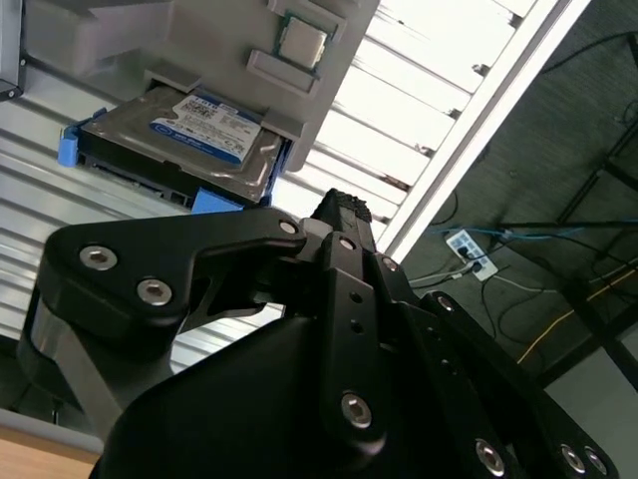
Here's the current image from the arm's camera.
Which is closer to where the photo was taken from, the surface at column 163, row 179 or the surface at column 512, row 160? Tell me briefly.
The surface at column 163, row 179 is the nearer one.

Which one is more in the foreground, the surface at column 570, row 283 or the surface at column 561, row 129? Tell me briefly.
the surface at column 561, row 129

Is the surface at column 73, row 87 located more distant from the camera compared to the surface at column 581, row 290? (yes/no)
No.

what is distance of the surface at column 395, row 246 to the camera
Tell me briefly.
Approximately 16.6 inches.

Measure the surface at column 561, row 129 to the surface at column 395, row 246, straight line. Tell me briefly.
They're about 40.6 inches apart.

